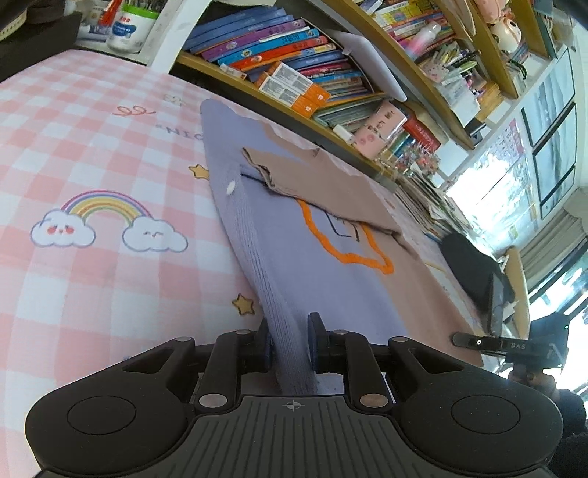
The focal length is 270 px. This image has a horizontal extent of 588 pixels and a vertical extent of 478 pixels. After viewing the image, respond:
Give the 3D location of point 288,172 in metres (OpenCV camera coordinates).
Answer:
(-0.008, -0.106, 0.348)

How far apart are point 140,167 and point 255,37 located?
48.2 centimetres

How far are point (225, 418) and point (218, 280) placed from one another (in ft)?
0.424

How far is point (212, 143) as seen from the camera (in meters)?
0.295

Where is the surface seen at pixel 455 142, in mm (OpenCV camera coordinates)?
(608, -423, 851)

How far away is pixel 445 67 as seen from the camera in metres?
0.544

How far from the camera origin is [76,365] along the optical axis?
0.086 meters

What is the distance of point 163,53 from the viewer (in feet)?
1.192

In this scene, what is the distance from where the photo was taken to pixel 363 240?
1.144ft

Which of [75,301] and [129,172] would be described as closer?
[75,301]

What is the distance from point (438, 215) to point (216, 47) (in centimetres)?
69.5

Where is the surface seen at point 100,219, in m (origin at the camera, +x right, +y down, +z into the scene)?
(-0.123, -0.022, 0.143)

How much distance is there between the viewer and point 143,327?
122mm

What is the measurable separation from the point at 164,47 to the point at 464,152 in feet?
3.246

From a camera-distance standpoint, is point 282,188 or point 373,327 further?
point 282,188

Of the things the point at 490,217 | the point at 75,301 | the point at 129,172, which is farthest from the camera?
the point at 490,217

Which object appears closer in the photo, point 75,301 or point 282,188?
point 75,301

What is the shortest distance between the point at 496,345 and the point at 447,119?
2.531ft

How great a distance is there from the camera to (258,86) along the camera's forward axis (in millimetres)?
518

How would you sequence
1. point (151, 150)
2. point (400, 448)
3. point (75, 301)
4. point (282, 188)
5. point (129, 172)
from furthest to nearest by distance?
point (282, 188) > point (151, 150) > point (129, 172) > point (75, 301) > point (400, 448)

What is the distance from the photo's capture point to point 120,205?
0.160 metres

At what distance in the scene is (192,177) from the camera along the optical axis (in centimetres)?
23.4

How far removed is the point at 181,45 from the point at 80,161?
1.239 feet
